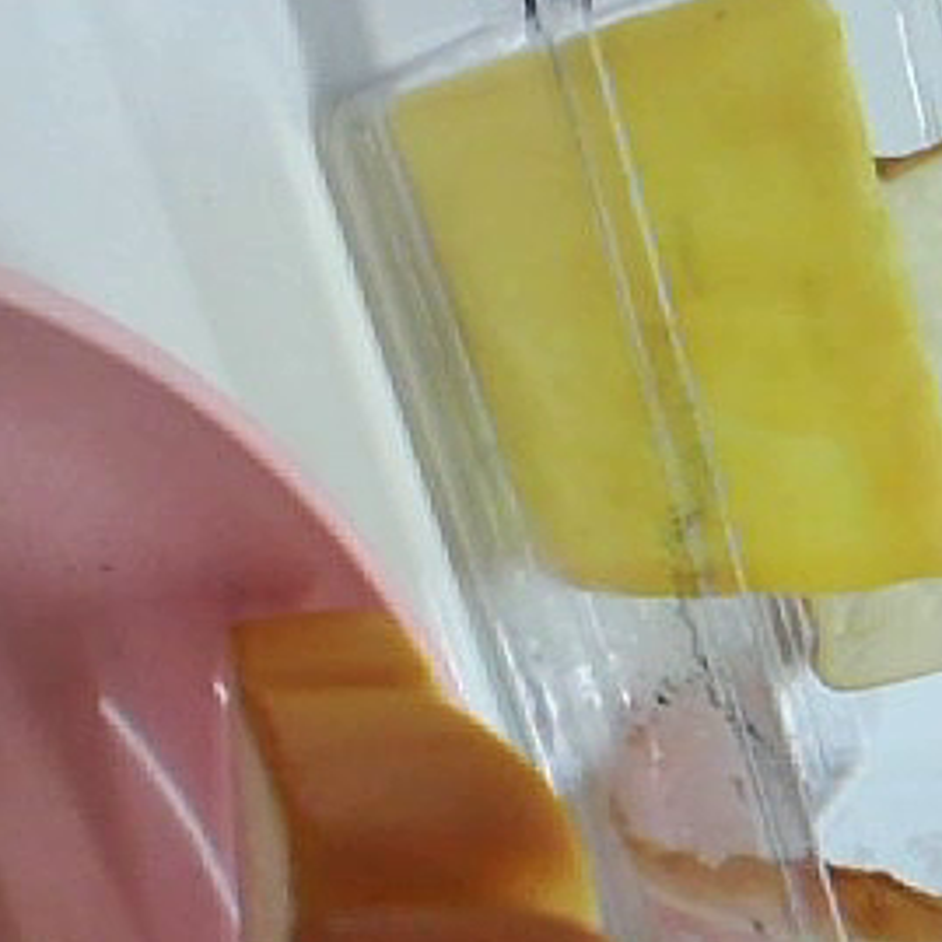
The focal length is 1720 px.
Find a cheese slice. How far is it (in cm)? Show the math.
Location: (765, 351)
Endpoints: (601, 31), (782, 591)
Size in the image = sqrt((782 - 601)**2 + (591 - 31)**2) = 589 px
Physical size ~ 7.9 cm
Distance from the camera = focal length * physical size / size in the image = 1720 * 7.9 / 589 = 23.1 cm
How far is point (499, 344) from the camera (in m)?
0.258
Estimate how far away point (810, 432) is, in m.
0.230
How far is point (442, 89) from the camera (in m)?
0.247
